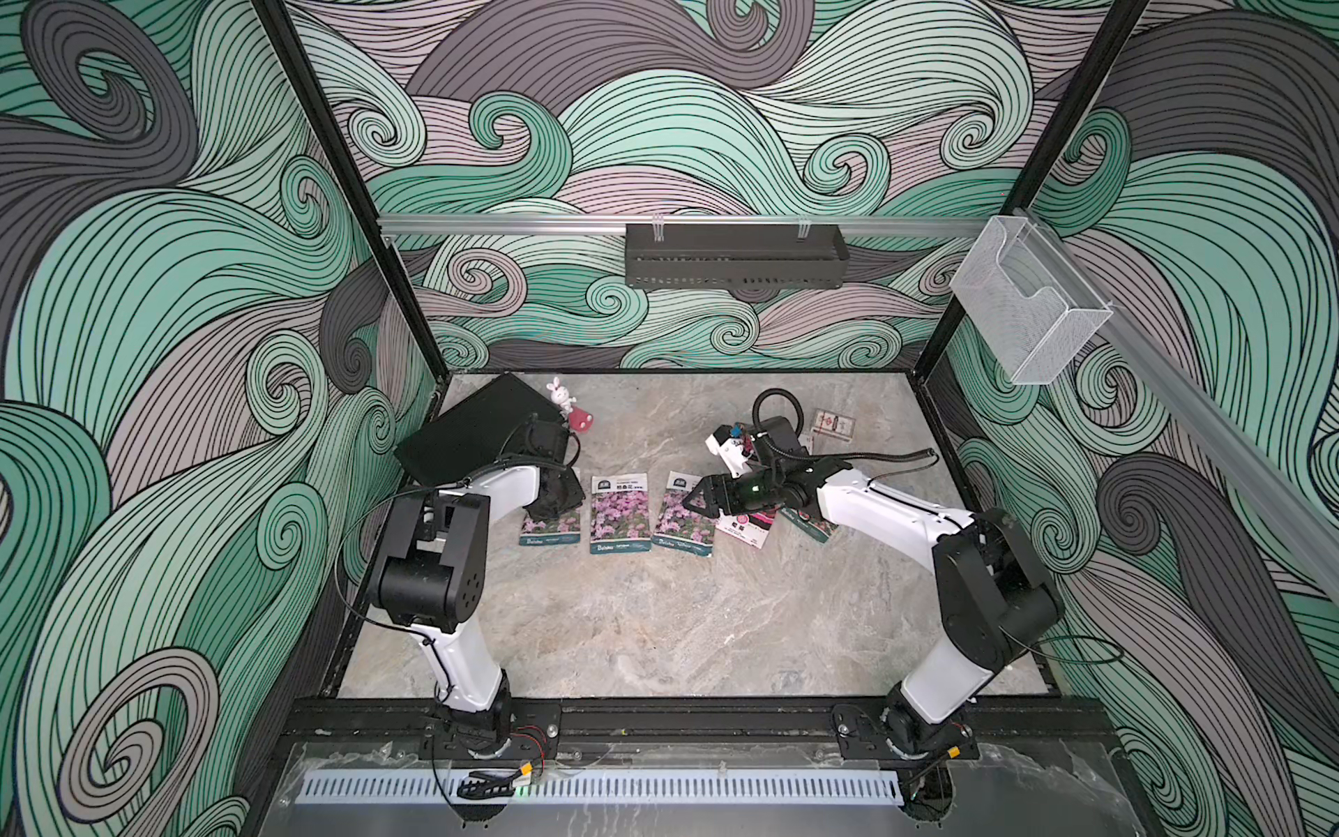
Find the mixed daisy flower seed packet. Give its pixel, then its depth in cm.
(817, 529), 95.8 cm
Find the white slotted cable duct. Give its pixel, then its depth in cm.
(368, 788), 71.1 cm
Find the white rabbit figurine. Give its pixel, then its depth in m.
(560, 395), 1.088 m
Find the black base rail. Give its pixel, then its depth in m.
(310, 730), 0.755 m
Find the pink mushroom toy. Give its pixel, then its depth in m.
(581, 420), 1.117 m
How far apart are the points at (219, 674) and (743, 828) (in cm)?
71.1
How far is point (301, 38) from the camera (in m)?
0.753
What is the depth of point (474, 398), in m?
1.095
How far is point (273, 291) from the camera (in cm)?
73.7
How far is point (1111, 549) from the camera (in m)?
0.765
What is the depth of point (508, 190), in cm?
94.1
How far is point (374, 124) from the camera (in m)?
0.846
